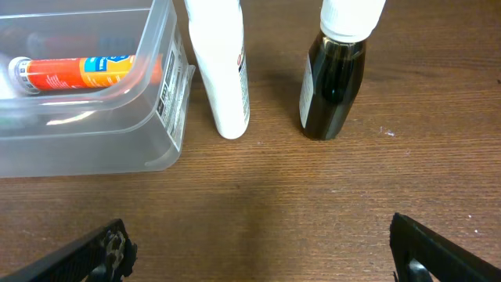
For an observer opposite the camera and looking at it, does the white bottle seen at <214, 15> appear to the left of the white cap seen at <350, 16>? No
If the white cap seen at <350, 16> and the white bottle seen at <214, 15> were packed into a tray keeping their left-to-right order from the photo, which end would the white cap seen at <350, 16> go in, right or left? Right
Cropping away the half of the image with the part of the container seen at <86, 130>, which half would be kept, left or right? Right
